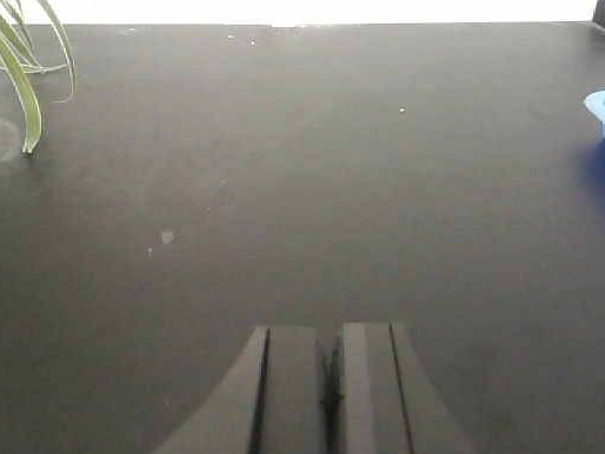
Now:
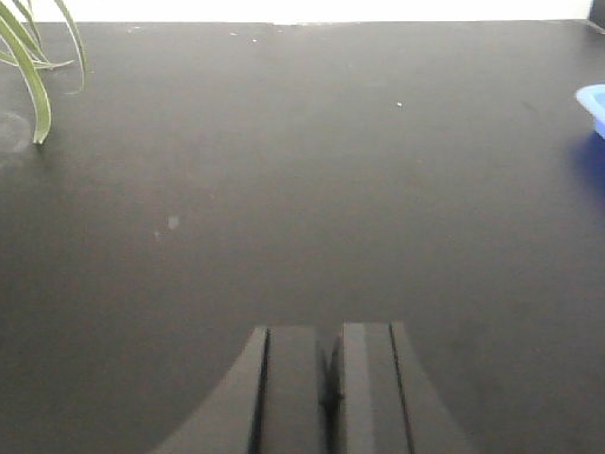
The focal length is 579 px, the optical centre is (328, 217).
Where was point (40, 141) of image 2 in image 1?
[30, 150]
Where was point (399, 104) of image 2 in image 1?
[402, 109]
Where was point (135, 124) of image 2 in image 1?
[129, 131]
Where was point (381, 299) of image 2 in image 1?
[386, 320]
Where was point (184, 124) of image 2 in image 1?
[179, 131]
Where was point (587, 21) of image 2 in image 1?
[592, 23]
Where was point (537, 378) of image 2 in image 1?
[553, 407]
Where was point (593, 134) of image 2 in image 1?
[602, 141]
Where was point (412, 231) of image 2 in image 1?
[417, 245]
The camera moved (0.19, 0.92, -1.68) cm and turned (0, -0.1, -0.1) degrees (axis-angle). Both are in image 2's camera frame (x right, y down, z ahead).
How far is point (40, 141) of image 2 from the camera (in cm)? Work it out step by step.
In image 1: (30, 150)
Lens distortion: small
Without the rotation = (30, 150) rotated by (0, 0.1, 0.1) degrees = (31, 150)
Disparity in x = 31 - 40 = -9 px, too small to triangulate
Depth by eye ≈ 48.9 cm
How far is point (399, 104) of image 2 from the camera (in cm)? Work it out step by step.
In image 1: (402, 109)
Lens distortion: small
Without the rotation = (402, 109) rotated by (0, 0.1, 0.1) degrees = (403, 109)
Disparity in y = 109 - 104 = 5 px, too small to triangulate
Depth by eye ≈ 57.1 cm
